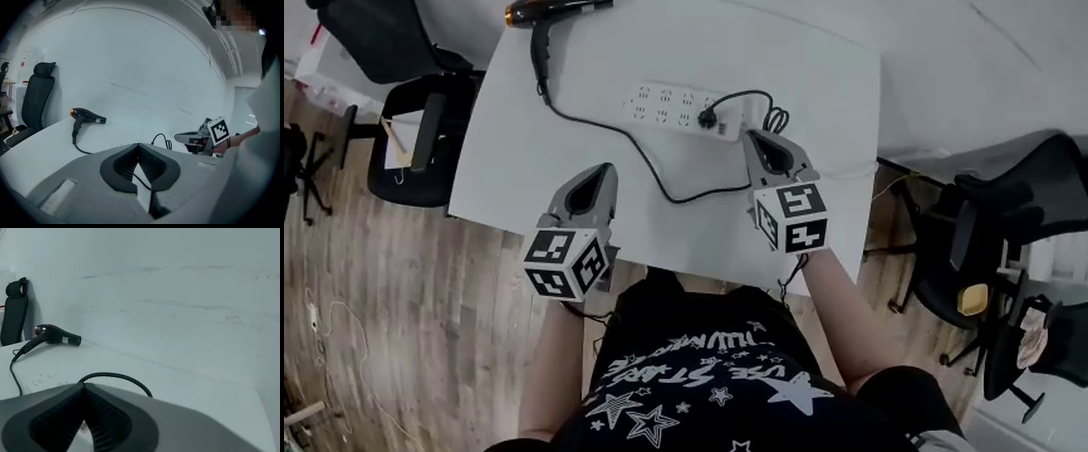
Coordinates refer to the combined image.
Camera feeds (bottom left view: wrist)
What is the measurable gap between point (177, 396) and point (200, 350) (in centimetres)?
15.2

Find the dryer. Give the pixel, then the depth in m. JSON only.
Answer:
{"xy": [56, 333], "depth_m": 0.465}

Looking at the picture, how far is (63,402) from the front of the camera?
0.227ft

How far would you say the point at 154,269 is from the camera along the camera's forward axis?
0.383m

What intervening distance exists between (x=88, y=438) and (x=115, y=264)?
0.496m

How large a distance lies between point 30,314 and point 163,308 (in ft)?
3.373

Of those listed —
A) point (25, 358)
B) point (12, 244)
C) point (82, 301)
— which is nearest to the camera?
point (25, 358)

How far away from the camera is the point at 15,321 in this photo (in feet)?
2.109

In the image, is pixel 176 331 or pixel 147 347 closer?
pixel 176 331

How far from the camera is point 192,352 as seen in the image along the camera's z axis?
0.414m

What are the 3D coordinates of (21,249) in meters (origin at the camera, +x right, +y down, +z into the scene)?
(-1.011, -0.845, 0.642)

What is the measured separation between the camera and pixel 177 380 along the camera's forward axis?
391 millimetres

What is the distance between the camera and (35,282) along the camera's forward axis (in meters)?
0.646

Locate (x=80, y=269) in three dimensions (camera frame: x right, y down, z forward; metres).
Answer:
(-0.248, -0.320, 0.478)

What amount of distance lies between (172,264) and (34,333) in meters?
1.083

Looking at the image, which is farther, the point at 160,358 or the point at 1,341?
the point at 1,341

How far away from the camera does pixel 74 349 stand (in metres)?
0.480

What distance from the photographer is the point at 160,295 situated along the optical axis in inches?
15.78
